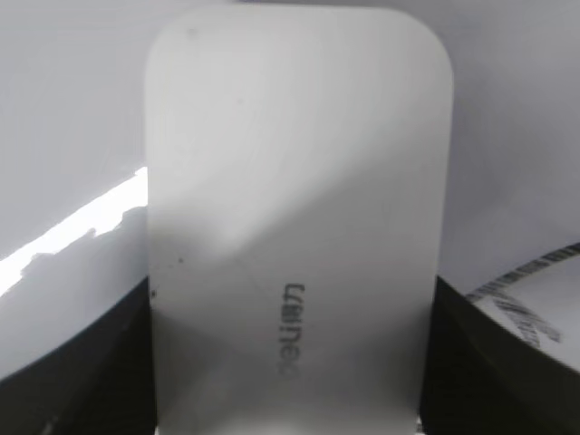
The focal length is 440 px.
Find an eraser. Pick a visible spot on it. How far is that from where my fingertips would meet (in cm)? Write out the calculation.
Where the fingertips would meet: at (287, 294), depth ~ 12.1 cm
Eraser: at (295, 227), depth ~ 8.7 cm
Forward = object depth - fingertip depth = 8.7 - 12.1 = -3.4 cm
Right of the fingertips ~ 0.2 cm
Down from the fingertips ~ -2.0 cm
Straight-line distance = sqrt(forward**2 + right**2 + down**2) = sqrt((-3.4)**2 + 0.2**2 + (-2.0)**2) = 3.9 cm
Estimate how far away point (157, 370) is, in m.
0.10
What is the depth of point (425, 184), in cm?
8.7
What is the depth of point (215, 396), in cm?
9.4
